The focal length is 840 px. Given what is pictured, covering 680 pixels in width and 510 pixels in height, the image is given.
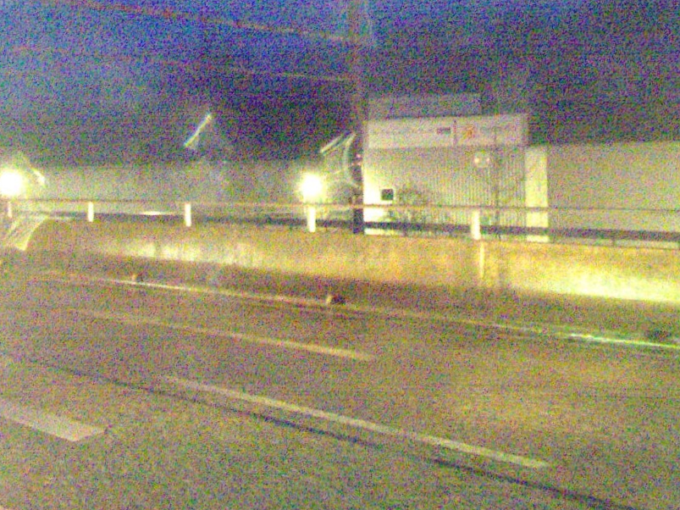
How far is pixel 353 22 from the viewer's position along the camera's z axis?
29.6 metres

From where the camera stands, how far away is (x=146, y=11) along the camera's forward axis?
70.5 ft

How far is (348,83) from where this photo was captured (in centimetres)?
2951

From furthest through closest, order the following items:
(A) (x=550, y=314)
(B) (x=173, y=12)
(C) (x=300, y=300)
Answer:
(B) (x=173, y=12) > (C) (x=300, y=300) > (A) (x=550, y=314)

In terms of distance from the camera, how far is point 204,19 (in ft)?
76.2

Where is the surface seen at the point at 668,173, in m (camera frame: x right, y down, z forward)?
(16.16, -4.04, 43.43)

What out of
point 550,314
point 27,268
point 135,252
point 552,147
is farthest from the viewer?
point 552,147

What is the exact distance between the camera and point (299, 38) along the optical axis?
89.4 ft

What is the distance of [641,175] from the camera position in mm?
43478

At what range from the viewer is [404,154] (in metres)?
50.8

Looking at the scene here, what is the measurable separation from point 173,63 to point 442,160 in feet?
99.7

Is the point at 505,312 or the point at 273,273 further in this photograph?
the point at 273,273

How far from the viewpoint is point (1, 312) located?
31.4 feet

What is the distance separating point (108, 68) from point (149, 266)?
34.3 ft

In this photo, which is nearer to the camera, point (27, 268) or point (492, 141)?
point (27, 268)

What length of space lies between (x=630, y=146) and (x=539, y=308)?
37671mm

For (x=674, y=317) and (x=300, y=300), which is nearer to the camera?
(x=674, y=317)

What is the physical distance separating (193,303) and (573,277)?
15.2 ft

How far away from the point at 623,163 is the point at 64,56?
31679 millimetres

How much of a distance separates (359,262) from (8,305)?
4.28m

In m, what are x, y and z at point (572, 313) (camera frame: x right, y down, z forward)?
(2.14, 0.51, 8.20)

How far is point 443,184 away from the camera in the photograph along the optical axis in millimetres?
50840

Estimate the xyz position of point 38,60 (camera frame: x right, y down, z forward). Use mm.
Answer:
(-7011, -4364, 18764)
